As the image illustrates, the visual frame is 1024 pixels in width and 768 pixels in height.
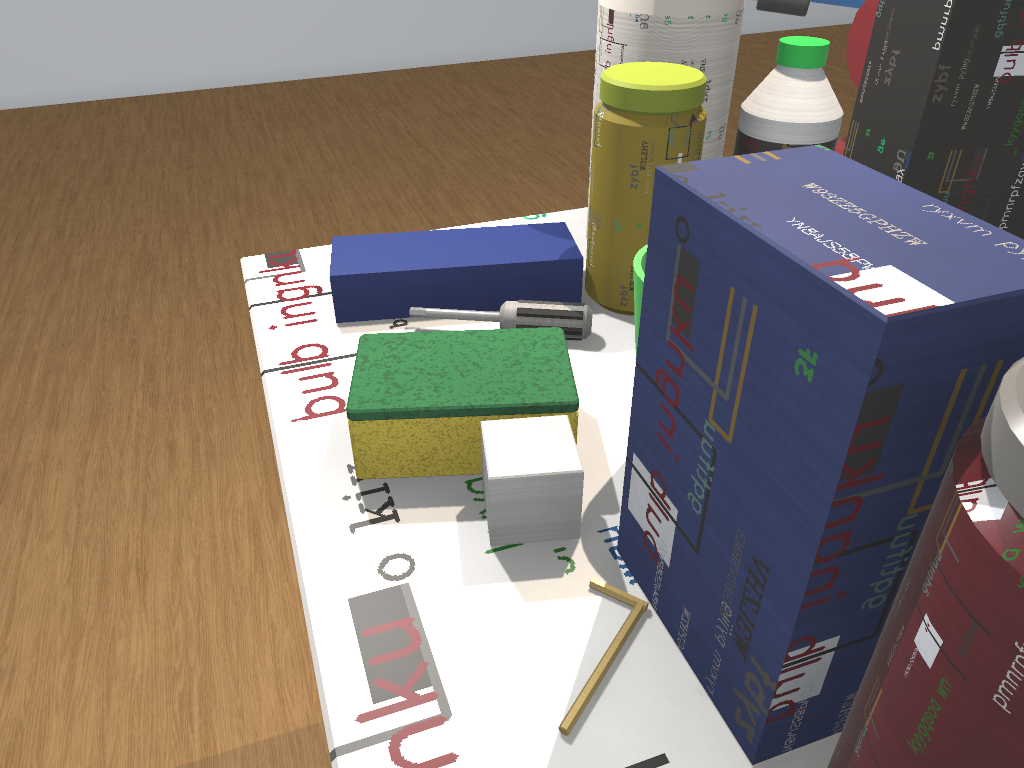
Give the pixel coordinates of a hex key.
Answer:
(609, 653)

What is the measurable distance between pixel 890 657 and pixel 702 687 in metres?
0.098

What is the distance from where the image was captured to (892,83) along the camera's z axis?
0.354 m

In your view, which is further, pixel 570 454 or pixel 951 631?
pixel 570 454

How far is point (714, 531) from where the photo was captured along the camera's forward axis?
0.240 metres

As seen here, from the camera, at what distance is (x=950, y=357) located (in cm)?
16.9

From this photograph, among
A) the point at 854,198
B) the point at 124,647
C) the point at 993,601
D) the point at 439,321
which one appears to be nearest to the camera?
the point at 993,601

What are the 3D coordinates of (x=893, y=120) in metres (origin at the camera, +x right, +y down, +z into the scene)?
(0.171, -0.118, 0.355)

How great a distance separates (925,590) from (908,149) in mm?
248

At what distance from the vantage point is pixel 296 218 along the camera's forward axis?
225.4cm

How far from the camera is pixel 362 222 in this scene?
2.229 meters

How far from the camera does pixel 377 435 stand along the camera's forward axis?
13.45 inches

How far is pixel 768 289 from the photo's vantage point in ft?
0.626

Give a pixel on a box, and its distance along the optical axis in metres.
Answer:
(800, 417), 0.189 metres

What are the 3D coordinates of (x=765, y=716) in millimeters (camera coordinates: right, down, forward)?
(74, 97, 232)

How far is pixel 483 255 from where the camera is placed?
1.566ft

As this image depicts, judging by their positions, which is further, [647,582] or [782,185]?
[647,582]

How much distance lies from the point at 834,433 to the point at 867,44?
1.698 ft

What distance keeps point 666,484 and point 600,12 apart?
0.338 m
